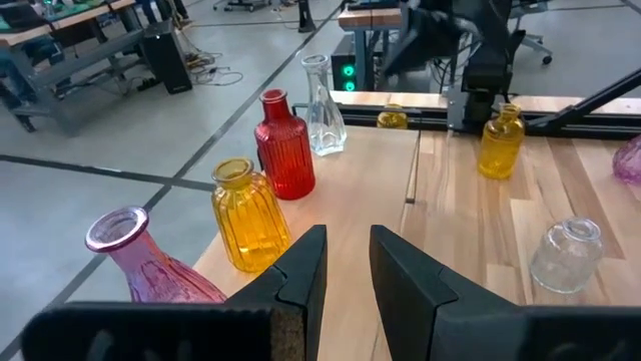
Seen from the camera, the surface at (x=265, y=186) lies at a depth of 29.1 cm.
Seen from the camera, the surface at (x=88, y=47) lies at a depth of 333.1 cm.
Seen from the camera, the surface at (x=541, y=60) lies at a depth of 307.1 cm.
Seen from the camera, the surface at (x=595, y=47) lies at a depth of 315.9 cm.
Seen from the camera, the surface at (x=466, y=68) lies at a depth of 64.0 cm.
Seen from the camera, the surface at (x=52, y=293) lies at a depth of 160.0 cm.
